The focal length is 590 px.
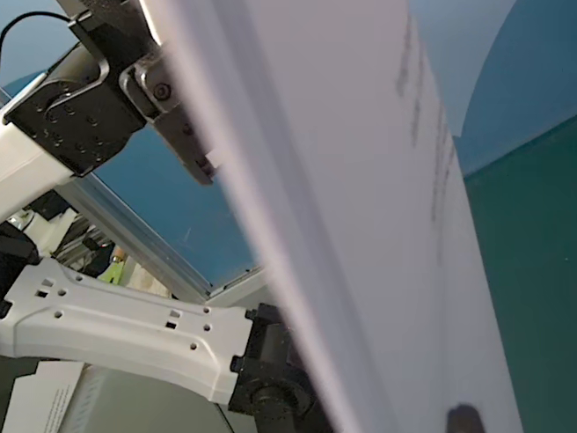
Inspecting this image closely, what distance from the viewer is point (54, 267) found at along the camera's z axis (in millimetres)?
586

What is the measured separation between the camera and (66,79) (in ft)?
1.436

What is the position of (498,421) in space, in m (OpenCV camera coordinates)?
(0.046, 0.041, 0.128)

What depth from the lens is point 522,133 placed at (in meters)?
0.777

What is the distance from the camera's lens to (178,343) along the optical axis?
0.571 metres

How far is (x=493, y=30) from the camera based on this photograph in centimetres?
69.7

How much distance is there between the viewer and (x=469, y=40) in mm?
710

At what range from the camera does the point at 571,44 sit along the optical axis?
0.693m

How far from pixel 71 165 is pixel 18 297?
0.479 ft

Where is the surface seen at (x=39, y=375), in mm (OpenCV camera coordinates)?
(-366, 217, 1093)

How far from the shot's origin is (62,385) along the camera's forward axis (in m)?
1.079

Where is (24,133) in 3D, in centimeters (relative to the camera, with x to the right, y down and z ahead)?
(-17.8, -5.9, 46.9)

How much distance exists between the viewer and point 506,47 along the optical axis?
2.324ft
